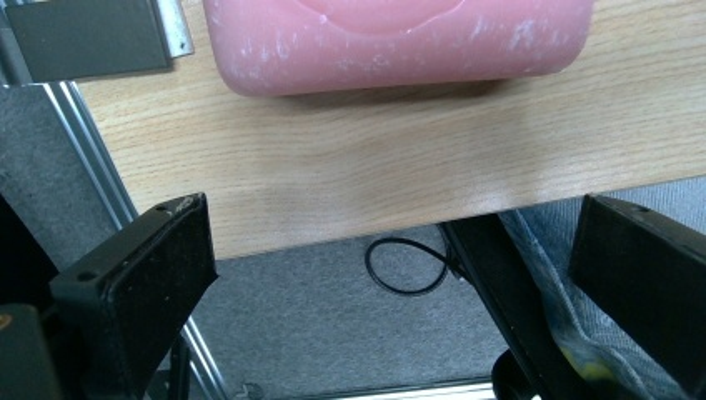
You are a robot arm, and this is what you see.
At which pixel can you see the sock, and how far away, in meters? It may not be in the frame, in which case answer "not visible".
not visible
